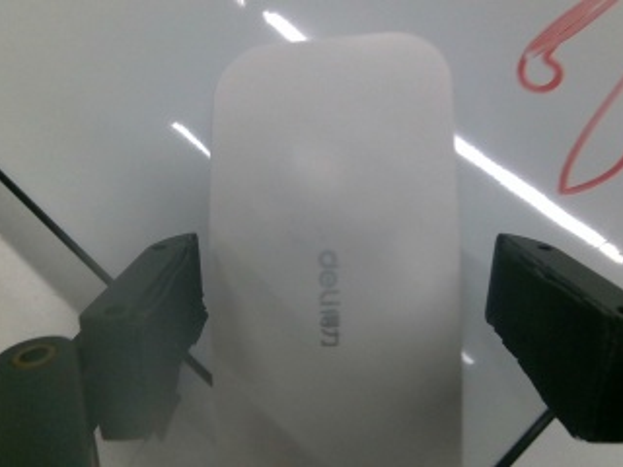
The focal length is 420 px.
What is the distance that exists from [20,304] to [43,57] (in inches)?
3.51

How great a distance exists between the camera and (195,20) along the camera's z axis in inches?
5.59

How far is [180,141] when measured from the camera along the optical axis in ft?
0.466

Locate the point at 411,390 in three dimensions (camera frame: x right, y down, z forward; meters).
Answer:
(0.023, 0.037, 0.099)

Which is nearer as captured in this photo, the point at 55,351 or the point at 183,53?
the point at 55,351

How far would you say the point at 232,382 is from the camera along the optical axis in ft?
0.296

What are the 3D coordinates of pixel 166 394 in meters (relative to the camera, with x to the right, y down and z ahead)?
(-0.025, 0.028, 0.073)

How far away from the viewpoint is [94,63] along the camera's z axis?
14.7 centimetres

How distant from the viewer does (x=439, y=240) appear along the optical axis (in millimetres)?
109

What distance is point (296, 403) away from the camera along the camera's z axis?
8.9 cm

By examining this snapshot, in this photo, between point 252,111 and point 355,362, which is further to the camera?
point 252,111

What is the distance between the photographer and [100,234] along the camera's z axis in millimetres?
144

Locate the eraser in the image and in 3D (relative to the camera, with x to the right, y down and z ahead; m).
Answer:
(333, 242), at (0.006, 0.002, 0.110)

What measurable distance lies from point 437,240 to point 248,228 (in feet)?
0.159

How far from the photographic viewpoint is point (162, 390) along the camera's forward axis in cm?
7.2

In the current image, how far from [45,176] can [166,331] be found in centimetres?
10.7

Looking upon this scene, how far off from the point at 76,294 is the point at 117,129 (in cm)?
6.5

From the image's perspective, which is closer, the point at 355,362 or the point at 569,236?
the point at 355,362
